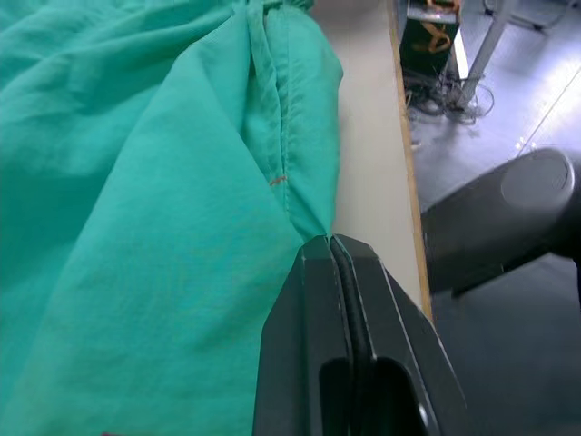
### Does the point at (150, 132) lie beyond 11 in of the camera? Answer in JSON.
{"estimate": false}

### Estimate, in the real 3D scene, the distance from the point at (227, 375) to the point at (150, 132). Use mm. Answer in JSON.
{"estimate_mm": 77}

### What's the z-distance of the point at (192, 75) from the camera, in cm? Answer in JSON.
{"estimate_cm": 12.5}

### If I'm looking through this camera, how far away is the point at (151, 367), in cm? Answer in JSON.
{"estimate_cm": 8.4}

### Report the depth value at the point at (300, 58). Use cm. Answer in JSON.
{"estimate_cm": 14.7}

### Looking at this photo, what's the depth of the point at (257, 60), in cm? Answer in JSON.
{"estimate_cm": 15.1}

